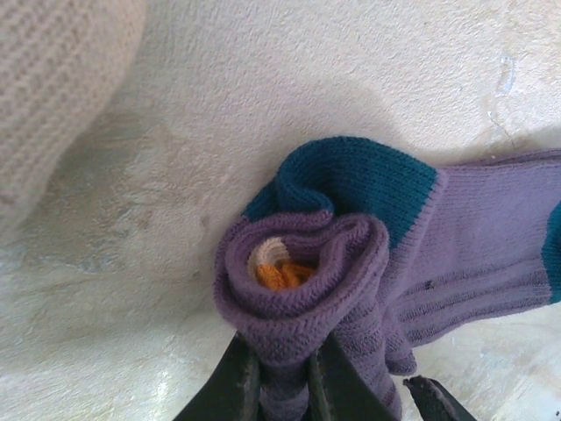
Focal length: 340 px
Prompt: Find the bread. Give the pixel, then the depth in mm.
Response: I don't see any bread in this image.

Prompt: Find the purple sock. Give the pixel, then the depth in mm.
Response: (307, 263), 87 mm

